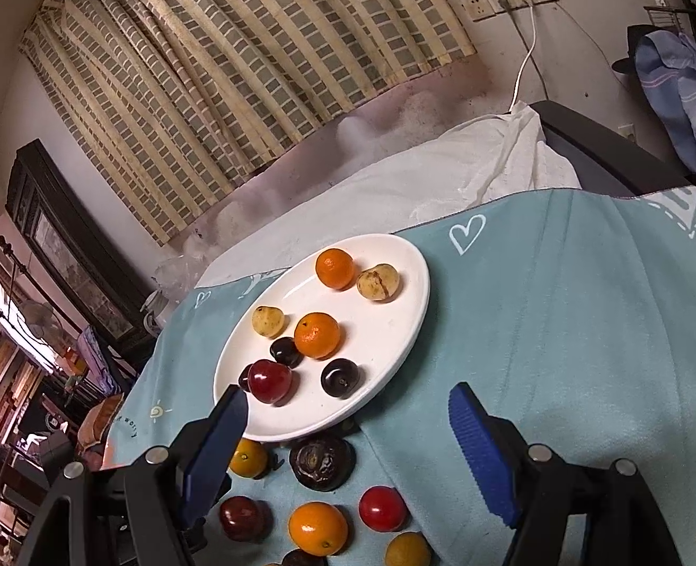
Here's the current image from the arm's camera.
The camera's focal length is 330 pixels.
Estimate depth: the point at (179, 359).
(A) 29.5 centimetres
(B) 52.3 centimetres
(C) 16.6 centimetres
(B)
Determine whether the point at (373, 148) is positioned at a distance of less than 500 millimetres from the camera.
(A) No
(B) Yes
(A)
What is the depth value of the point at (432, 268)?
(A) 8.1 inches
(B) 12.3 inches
(B)
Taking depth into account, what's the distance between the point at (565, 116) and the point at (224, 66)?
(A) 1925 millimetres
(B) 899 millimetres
(B)
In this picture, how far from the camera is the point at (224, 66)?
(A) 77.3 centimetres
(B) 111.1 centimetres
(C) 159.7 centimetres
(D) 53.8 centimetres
(A)
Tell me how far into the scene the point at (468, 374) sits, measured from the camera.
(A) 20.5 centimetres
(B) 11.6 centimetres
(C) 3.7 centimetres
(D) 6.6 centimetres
(A)
